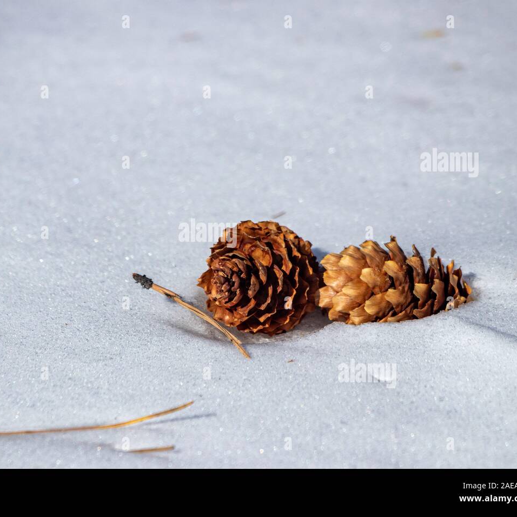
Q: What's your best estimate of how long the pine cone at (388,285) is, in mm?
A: approx. 43 millimeters
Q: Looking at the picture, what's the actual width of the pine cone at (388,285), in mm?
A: approx. 24 millimeters
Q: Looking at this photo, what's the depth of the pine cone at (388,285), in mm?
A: approx. 284 millimeters
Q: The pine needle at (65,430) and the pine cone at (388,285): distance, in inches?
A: approx. 4.0 inches
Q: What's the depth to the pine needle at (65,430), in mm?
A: approx. 258 millimeters
